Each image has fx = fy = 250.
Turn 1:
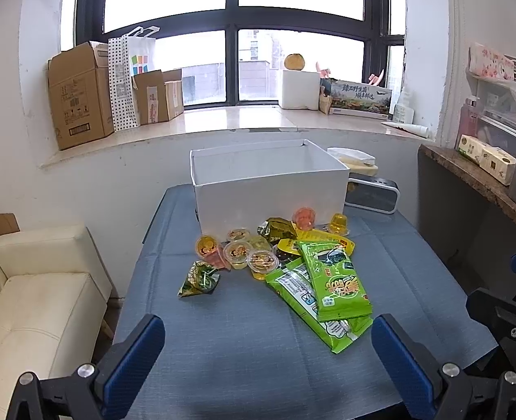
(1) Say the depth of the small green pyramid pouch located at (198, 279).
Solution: 339 mm
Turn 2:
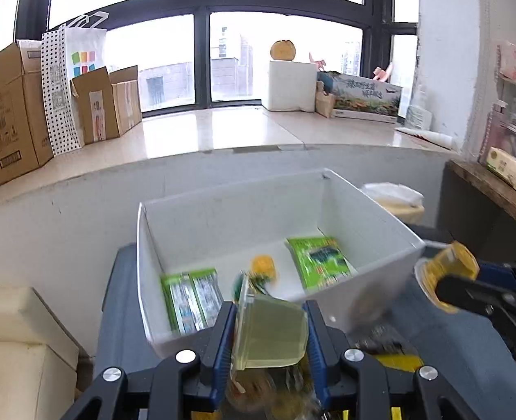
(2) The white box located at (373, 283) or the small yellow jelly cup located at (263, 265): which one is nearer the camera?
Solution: the white box
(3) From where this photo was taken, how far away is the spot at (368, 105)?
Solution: 769 mm
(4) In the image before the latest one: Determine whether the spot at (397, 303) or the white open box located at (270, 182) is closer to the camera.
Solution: the spot at (397, 303)
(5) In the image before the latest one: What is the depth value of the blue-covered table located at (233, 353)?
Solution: 267 mm
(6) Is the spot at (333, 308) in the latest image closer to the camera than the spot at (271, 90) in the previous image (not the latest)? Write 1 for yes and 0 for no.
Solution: 1
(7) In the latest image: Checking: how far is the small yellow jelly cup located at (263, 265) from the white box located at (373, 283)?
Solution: 153 mm
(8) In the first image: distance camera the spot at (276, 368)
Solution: 249 mm
